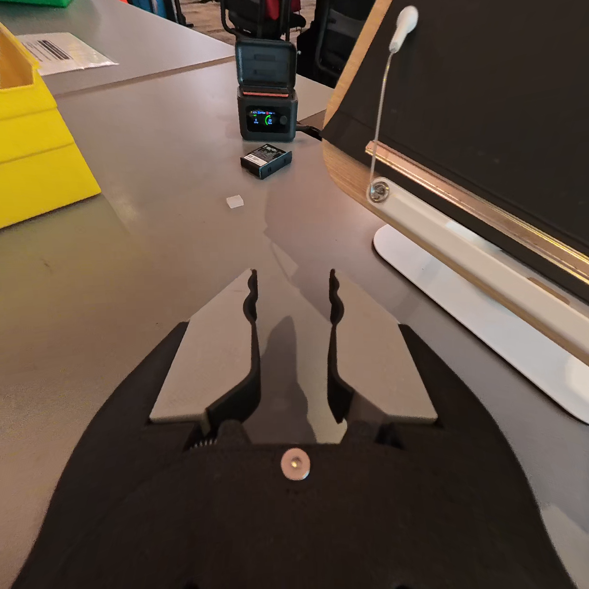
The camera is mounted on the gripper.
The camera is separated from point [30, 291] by 192 millimeters.
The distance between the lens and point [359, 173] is 165 millimeters.
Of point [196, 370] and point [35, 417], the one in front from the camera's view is point [196, 370].
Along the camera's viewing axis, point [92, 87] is 390 millimeters out.
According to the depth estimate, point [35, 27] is 515 millimeters from the camera.
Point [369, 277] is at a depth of 228 millimeters.
